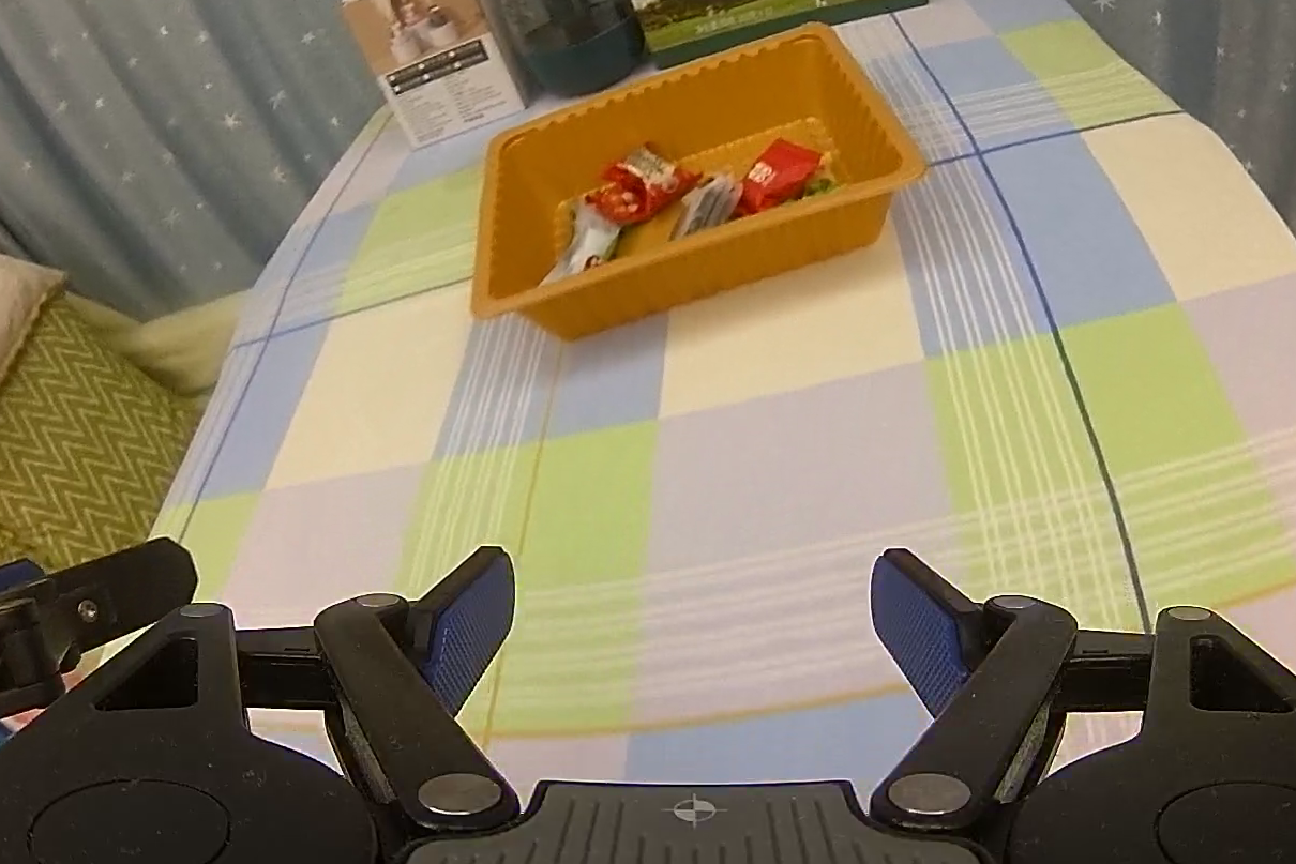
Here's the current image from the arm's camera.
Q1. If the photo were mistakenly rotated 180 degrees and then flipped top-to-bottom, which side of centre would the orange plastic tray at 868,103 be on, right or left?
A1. left

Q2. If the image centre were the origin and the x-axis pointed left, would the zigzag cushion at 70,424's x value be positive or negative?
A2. positive

